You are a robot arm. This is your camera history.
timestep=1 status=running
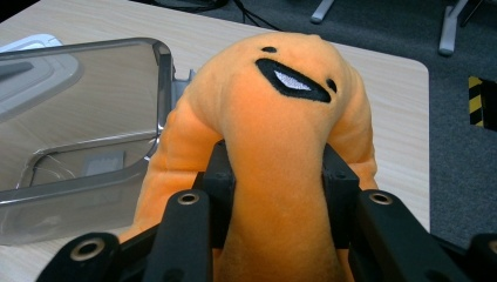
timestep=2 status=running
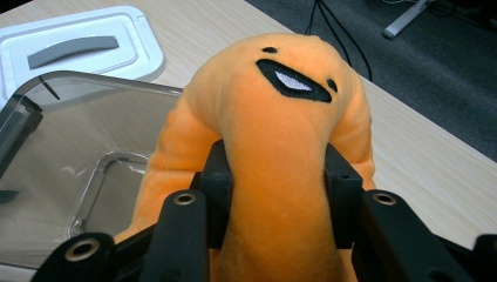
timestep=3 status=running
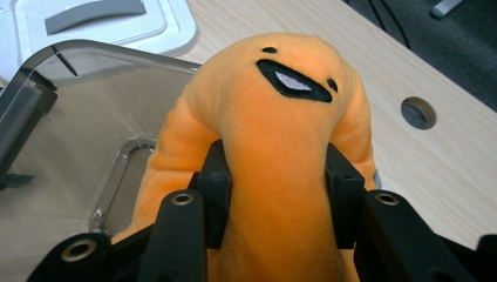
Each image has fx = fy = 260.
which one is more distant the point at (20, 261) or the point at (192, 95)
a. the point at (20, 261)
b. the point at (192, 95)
a. the point at (20, 261)
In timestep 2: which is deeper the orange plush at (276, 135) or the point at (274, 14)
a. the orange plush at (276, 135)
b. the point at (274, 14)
b. the point at (274, 14)
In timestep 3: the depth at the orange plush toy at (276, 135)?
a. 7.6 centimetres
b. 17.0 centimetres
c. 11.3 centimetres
a. 7.6 centimetres
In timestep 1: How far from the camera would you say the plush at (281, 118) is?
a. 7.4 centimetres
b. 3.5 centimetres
a. 7.4 centimetres
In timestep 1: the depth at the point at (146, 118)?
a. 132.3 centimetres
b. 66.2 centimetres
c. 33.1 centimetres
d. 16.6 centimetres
c. 33.1 centimetres
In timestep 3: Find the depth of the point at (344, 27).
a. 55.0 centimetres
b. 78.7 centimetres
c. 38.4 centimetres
c. 38.4 centimetres
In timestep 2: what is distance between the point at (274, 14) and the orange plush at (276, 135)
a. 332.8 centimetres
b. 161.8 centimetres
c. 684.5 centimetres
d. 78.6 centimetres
b. 161.8 centimetres
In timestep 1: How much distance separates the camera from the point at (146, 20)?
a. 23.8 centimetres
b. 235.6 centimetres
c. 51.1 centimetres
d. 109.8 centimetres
c. 51.1 centimetres
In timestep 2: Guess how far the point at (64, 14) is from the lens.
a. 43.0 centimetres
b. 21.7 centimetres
a. 43.0 centimetres
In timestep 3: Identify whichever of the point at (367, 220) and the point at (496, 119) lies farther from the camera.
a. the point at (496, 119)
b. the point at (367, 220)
a. the point at (496, 119)
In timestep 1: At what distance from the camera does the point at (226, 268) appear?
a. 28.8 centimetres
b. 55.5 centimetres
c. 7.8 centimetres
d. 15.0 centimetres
c. 7.8 centimetres
